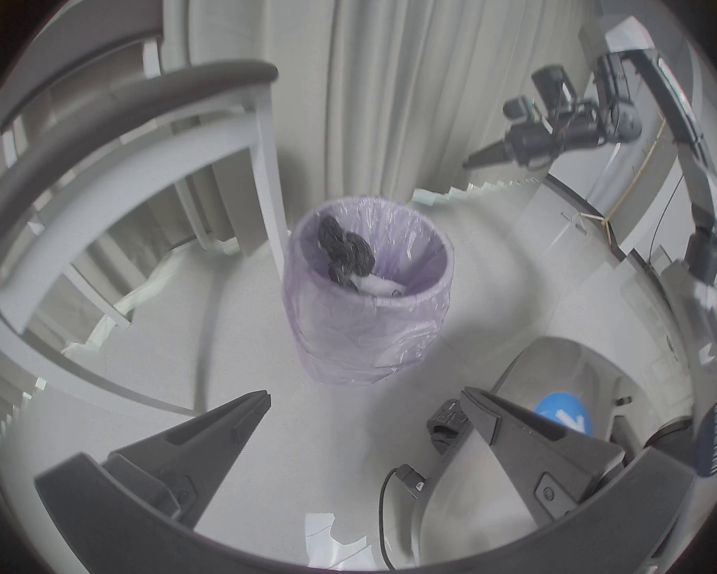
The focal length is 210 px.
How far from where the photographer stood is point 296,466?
0.888 ft

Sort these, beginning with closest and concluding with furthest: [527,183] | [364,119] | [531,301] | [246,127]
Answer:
[246,127] → [364,119] → [531,301] → [527,183]

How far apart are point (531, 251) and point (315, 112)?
0.949 m

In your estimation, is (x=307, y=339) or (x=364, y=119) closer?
(x=307, y=339)

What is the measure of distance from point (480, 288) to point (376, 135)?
1.717ft

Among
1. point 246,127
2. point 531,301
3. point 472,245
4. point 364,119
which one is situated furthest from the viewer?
point 472,245

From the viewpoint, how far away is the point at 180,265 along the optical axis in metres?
0.518

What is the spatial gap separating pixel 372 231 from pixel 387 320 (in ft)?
0.696

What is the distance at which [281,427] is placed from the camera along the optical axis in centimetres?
31.1

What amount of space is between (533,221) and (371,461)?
1328 millimetres

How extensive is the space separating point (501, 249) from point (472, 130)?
1.632 ft

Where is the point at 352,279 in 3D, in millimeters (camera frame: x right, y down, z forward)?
(-9, -12, 318)

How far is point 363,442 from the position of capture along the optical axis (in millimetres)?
309

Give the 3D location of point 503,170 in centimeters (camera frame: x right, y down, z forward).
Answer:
(91.2, -73.6, 102.9)

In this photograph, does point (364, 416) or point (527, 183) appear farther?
point (527, 183)

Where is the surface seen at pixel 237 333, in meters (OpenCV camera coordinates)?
(-0.272, 0.103, 0.417)

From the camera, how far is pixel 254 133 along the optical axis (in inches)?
7.44

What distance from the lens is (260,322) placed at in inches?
17.34

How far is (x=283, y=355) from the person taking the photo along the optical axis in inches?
15.70

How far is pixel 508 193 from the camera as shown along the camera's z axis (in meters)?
1.118

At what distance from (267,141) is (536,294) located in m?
0.841

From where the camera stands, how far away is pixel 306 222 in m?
0.290

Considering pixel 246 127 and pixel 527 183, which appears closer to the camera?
pixel 246 127
